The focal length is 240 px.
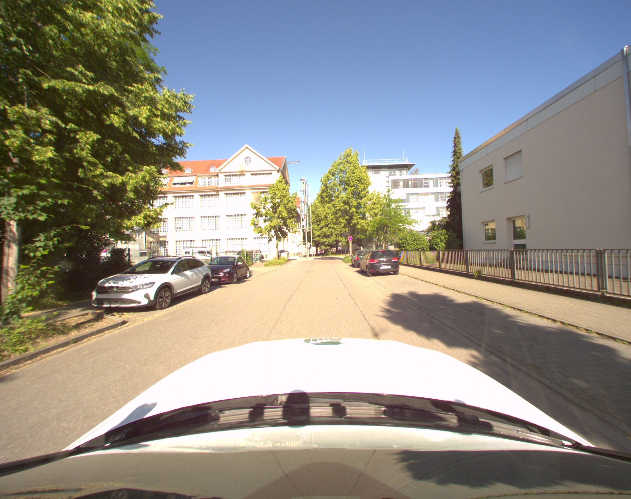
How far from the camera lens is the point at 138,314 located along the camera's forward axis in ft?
20.8

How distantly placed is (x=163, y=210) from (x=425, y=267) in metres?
13.8

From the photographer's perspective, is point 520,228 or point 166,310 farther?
point 520,228

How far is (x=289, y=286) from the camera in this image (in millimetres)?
10439

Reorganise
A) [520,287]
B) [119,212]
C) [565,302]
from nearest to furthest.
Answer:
1. [565,302]
2. [119,212]
3. [520,287]

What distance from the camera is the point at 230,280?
482 inches

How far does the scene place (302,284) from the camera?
1082 cm

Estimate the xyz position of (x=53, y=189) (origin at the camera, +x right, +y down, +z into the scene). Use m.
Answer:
(-5.37, -1.17, 4.76)

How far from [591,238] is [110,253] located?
20.6 meters

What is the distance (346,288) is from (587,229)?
10648mm

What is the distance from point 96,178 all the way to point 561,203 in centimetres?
1741

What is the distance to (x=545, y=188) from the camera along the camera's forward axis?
11.9 m

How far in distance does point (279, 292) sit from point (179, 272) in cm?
344

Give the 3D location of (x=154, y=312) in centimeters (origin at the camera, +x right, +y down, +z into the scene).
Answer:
(-464, 179, 662)

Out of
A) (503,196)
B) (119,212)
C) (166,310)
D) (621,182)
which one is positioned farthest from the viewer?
(503,196)

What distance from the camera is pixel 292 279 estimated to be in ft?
42.6

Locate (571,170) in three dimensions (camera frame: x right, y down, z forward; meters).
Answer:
(11.35, -3.44, 10.64)

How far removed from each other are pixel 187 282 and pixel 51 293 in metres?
5.03

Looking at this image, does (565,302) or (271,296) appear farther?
(271,296)

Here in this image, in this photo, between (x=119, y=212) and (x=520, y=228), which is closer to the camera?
(x=119, y=212)

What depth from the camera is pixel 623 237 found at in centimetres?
891

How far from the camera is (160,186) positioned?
21.7 ft

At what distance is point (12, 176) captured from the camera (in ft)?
14.4
